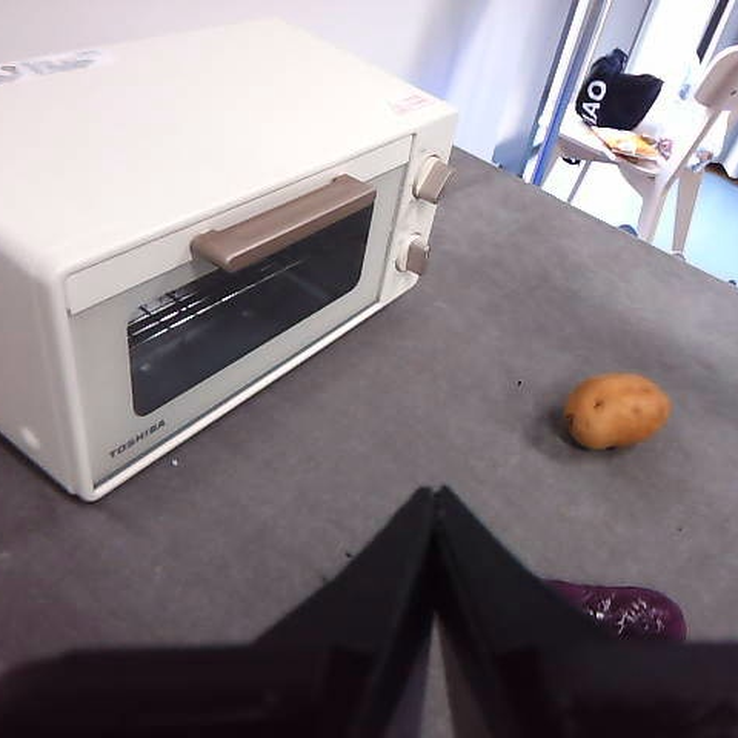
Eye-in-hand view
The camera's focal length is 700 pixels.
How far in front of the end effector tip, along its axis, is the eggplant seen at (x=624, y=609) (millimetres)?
257 millimetres
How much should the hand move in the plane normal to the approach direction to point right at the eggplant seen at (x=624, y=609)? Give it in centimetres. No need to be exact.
12 centimetres to the right and 23 centimetres down
